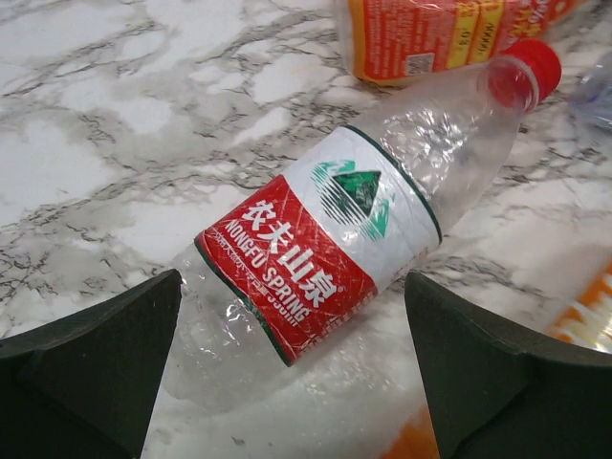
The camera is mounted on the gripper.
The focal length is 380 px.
1. So how long's the bottle at [288, 267]?
Options: 24.5 cm | 11.1 cm | 118.4 cm | 53.8 cm
24.5 cm
2. Let's figure out how wide the bottle at [288, 267] is.
Options: 12.8 cm | 6.3 cm | 26.0 cm | 52.7 cm
6.3 cm
3. Along the viewing direction, how far away is the bottle at [288, 267]?
Options: 8.3 cm | 14.0 cm
14.0 cm
